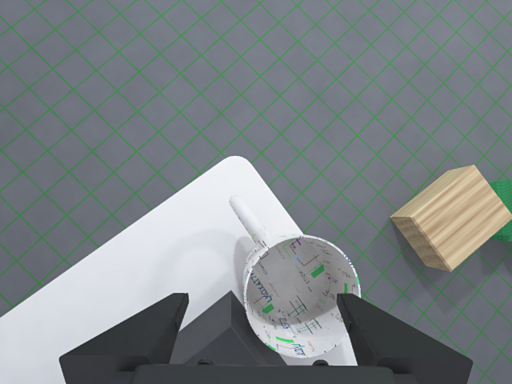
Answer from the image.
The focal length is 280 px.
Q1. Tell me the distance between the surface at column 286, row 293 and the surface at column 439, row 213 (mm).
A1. ~135 millimetres

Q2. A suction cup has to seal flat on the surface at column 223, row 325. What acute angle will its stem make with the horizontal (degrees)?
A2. ~0°

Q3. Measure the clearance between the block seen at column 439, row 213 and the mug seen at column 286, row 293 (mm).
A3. ~71 millimetres

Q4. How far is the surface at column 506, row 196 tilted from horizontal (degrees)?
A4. ~90°

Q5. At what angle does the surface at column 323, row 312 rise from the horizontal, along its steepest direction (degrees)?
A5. ~87°

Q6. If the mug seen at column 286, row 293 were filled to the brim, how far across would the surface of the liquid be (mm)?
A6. ~69 millimetres

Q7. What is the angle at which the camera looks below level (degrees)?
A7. ~83°

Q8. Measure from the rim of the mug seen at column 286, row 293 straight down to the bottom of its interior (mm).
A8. ~56 millimetres

